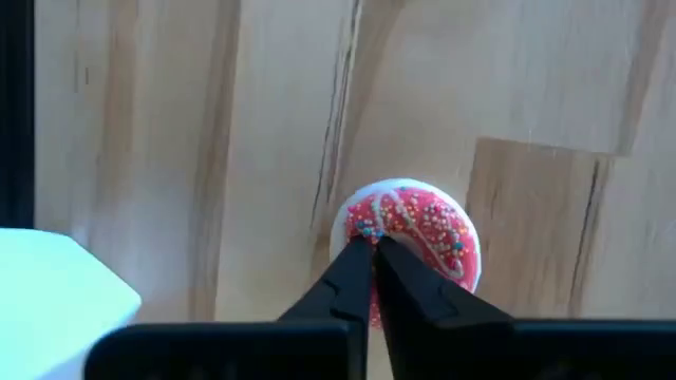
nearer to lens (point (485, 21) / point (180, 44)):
point (485, 21)
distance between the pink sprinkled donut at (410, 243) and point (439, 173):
0.030 meters
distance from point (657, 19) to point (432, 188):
0.081 meters
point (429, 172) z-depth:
0.119 meters
